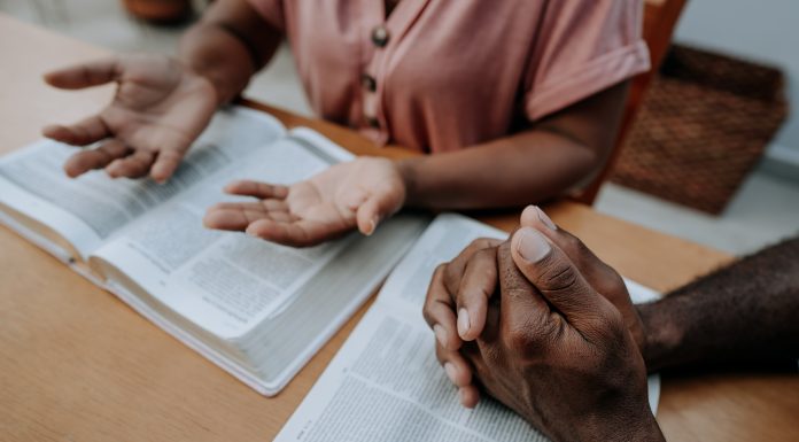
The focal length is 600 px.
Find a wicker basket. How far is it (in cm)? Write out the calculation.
Position in the image: (700, 128)
Opposite edges: (641, 190), (760, 66)
Span in pixels = √((760 - 641)² + (190 - 66)²) = 172 px
True span ≈ 31.0 cm
Depth = focal length · true span / span in pixels = 600 · 31.0 / 172 = 108.1 cm
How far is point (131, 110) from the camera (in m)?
0.490
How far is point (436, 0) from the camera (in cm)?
45.6
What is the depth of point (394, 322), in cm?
39.2
